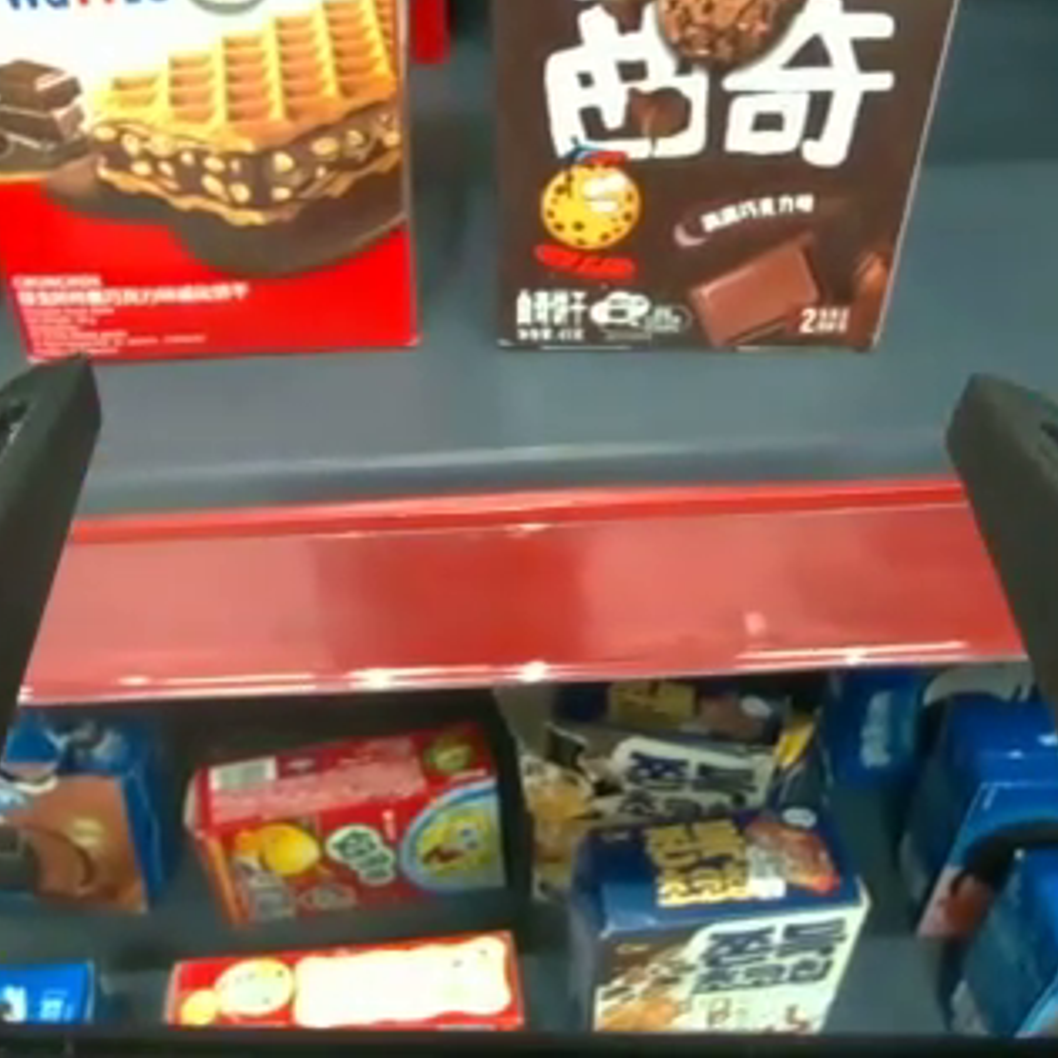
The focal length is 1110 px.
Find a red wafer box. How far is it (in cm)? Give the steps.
Location: (418, 985)
Opposite edges: (172, 982), (518, 982)
Size in pixels = 518 - 172 = 346 px
Actual size ~ 14.5 cm
Distance from the camera = focal length * actual size / size in pixels = 1110 * 14.5 / 346 = 46.5 cm
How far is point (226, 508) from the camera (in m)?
0.23
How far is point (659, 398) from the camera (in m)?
0.25
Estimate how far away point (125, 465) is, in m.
0.24
